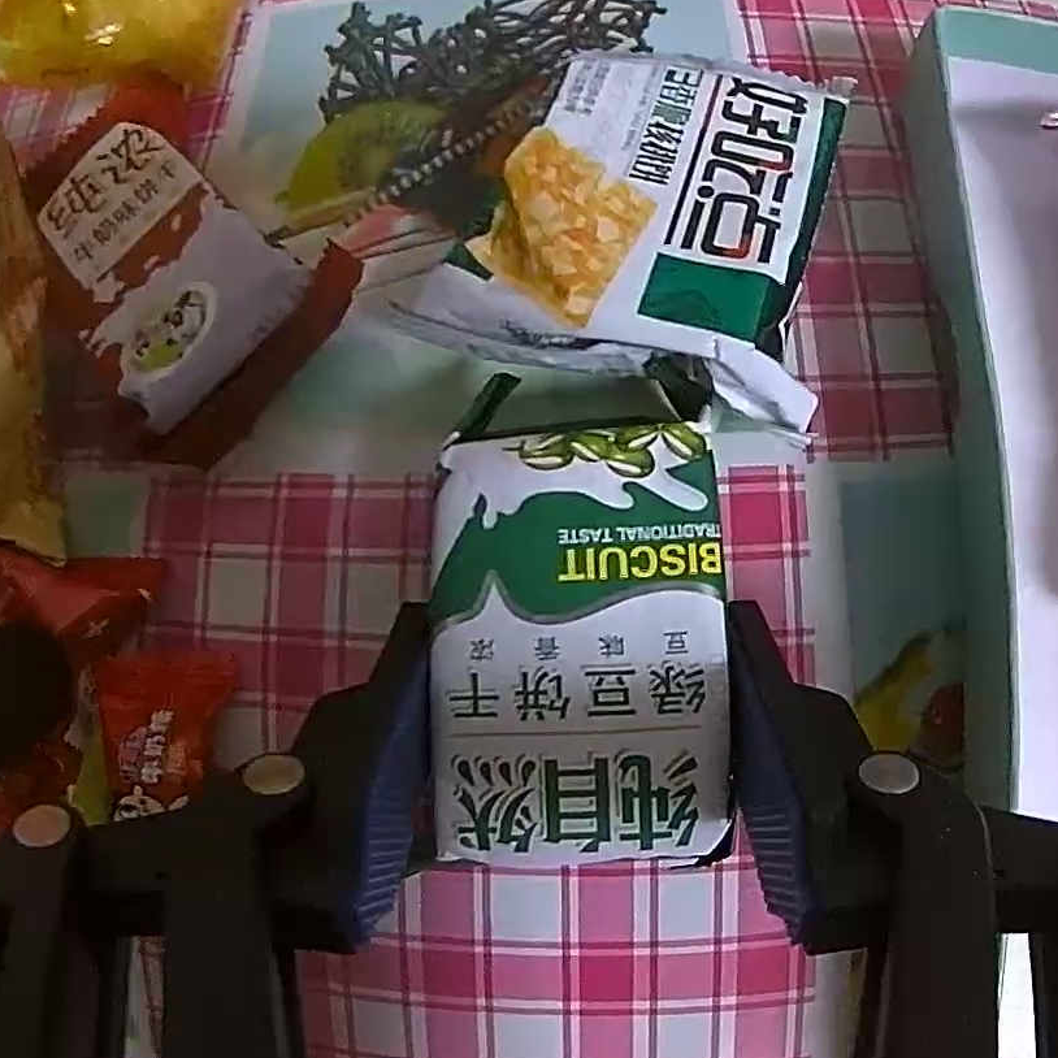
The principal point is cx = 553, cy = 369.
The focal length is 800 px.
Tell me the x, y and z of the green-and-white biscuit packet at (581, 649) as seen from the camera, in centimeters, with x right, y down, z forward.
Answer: [0.2, 3.1, 10.1]
